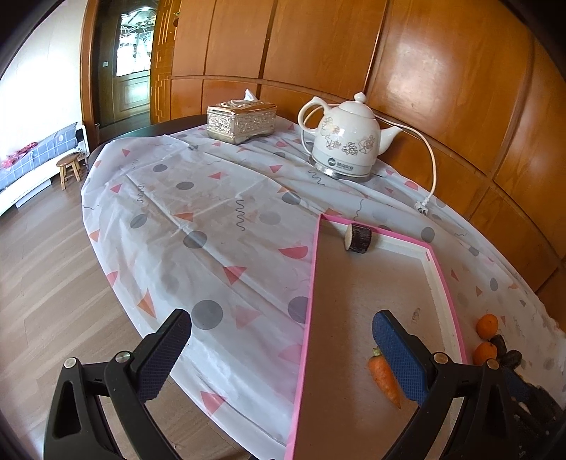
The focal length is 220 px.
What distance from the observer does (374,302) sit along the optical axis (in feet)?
0.743

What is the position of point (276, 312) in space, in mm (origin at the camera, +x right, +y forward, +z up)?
(-5, 204, -64)

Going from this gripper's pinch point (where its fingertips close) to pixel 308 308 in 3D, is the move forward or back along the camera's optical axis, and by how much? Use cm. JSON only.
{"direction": "forward", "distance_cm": 5.1}

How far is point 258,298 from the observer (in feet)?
0.693

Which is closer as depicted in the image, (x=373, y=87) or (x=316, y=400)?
(x=316, y=400)

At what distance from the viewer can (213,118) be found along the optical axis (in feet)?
1.572

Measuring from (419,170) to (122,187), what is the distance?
0.667 m

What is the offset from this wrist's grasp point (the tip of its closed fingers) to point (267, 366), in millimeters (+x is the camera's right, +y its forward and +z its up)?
(-11, 36, -67)

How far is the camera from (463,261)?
0.321m

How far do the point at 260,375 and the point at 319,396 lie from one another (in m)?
0.053

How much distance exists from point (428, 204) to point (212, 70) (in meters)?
0.971

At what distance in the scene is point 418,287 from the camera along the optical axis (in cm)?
25.3

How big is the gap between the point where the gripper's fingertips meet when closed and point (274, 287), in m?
0.094

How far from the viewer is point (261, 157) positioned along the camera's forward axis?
0.444m

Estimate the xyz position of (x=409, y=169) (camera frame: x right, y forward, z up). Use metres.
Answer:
(0.333, 0.468, 0.201)

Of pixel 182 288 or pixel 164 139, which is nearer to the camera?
pixel 182 288

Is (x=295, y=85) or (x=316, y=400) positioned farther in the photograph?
(x=295, y=85)

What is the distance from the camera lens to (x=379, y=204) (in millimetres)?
358

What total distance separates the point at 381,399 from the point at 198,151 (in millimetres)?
541

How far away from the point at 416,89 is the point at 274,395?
0.634m

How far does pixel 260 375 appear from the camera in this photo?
15.9 centimetres

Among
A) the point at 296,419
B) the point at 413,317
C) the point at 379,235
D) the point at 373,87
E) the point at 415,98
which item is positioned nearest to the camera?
the point at 296,419

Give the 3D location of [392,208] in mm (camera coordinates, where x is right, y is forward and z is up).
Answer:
(203, 355, 69)

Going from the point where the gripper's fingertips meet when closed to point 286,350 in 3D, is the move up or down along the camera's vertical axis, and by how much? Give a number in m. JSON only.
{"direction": "down", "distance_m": 0.058}

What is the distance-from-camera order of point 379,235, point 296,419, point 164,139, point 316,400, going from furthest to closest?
1. point 164,139
2. point 379,235
3. point 316,400
4. point 296,419

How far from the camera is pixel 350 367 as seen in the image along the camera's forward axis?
0.561ft

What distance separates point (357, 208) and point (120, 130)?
3844 mm
